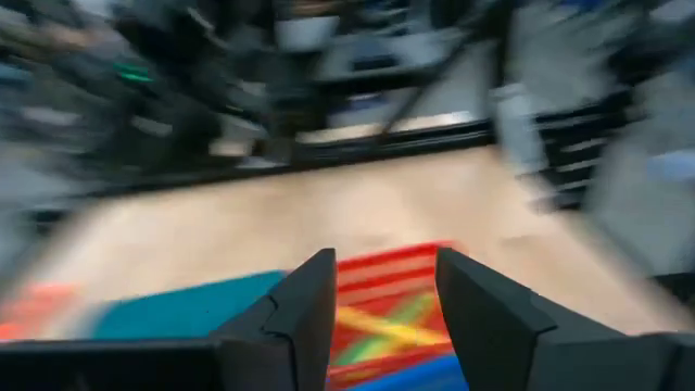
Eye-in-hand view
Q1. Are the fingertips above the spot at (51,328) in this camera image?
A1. yes

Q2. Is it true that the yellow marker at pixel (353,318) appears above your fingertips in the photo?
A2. no

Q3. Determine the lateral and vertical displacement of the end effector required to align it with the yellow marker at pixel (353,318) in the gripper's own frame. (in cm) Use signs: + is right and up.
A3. -0.8, -17.0

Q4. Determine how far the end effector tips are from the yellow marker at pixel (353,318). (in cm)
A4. 25.0

